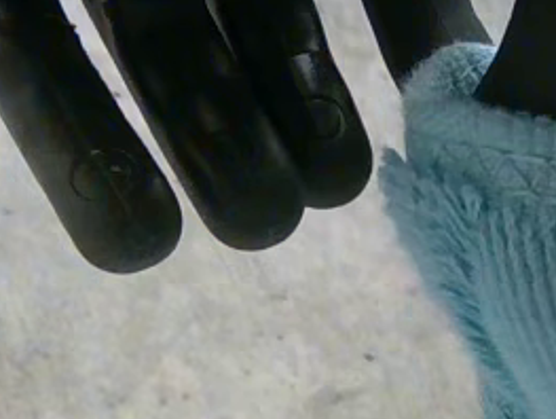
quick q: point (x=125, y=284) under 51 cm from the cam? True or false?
False.
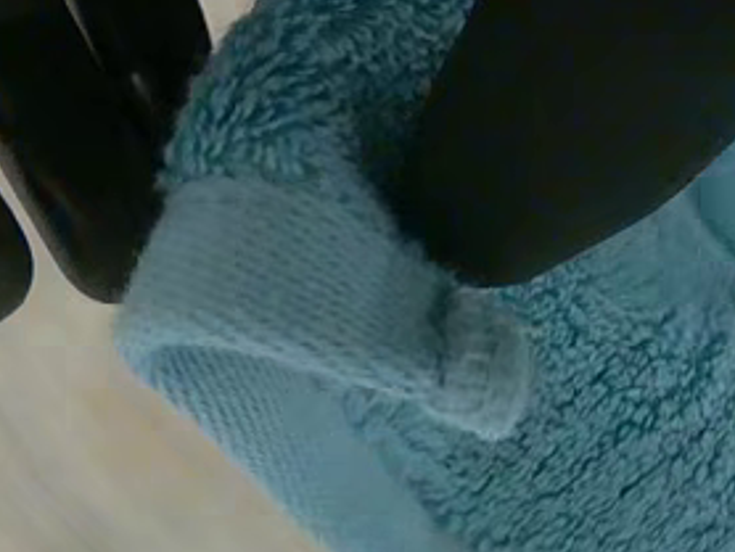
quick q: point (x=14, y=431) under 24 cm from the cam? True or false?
False.
